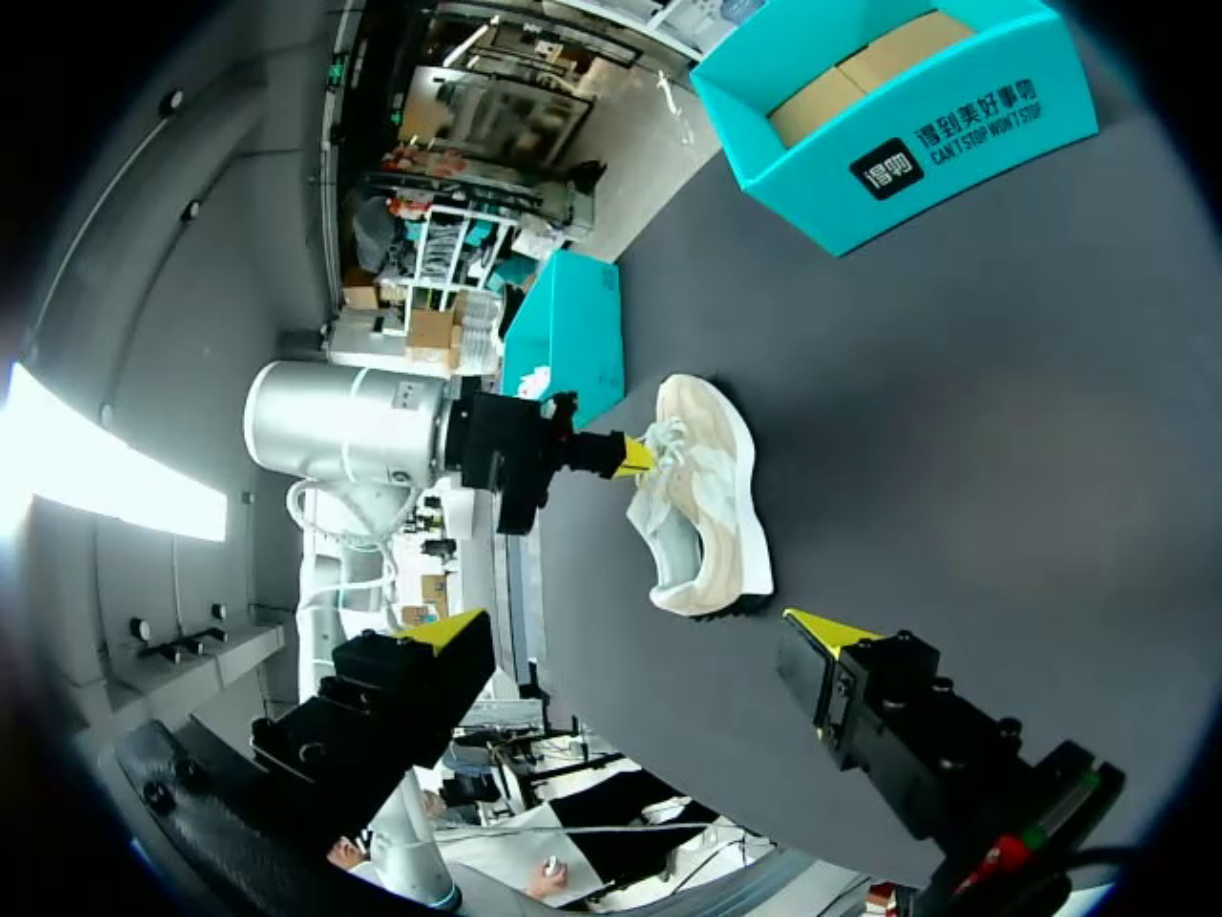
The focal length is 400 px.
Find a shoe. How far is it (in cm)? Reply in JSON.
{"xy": [694, 511], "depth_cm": 39.0}
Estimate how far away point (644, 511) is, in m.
0.436
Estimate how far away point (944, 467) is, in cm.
25.0
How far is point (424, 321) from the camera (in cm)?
254.4
